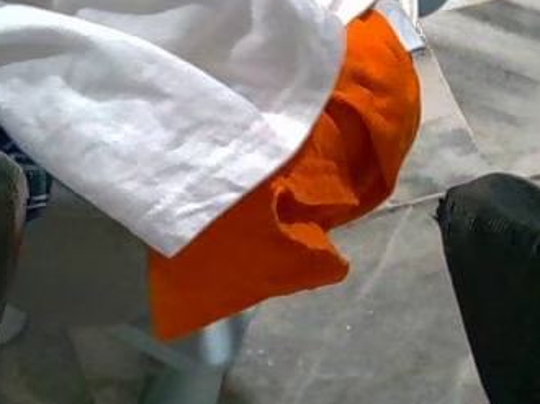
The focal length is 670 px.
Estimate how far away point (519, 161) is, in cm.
106.0
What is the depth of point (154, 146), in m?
0.26
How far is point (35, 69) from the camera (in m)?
0.25
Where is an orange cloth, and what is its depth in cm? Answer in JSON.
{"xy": [267, 249], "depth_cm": 28.6}
